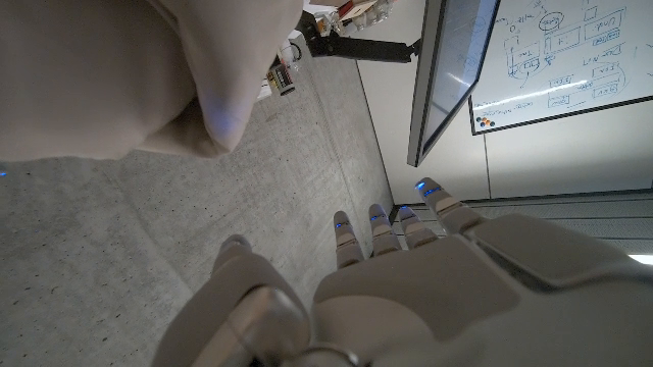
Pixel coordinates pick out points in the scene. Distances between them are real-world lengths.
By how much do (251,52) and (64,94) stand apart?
0.06 m

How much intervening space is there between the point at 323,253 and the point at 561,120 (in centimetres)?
179.6

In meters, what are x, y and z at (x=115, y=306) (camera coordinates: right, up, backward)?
(-0.620, -0.301, -0.663)

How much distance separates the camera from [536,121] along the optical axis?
1.47 m

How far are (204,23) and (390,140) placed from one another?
2.28 m

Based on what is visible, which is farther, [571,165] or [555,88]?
[571,165]

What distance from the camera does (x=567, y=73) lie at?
1298 millimetres

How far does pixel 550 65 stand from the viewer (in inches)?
51.64

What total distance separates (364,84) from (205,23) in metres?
2.22

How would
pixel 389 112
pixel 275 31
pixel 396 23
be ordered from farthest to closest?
pixel 389 112 → pixel 396 23 → pixel 275 31

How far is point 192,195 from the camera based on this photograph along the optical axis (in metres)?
0.84

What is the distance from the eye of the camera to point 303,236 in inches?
53.02

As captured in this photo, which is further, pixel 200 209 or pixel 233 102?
pixel 200 209

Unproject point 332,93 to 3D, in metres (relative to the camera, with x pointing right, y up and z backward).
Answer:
(0.033, 0.686, -1.663)

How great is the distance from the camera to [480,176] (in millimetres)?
1971

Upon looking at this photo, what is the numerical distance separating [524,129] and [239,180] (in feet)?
6.50

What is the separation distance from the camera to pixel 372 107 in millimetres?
2139

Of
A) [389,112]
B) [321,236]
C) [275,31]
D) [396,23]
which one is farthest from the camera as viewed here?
[389,112]

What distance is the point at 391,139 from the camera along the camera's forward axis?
220.3 cm

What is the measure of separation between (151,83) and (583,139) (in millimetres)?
2305

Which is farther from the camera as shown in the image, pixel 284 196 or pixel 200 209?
pixel 284 196

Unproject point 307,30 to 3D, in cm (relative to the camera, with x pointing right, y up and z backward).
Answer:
(-5.7, 42.9, -64.1)

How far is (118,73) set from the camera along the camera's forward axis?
3.40 inches
